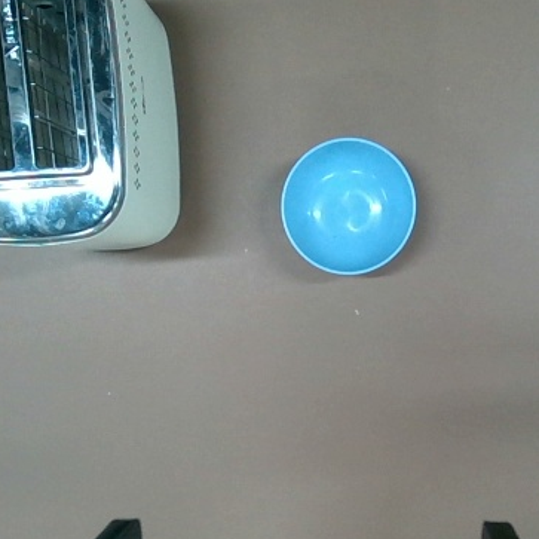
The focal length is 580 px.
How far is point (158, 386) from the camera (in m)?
0.653
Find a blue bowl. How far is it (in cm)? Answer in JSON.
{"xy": [348, 207], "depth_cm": 60.9}
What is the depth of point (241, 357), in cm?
64.9
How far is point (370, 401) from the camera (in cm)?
65.4
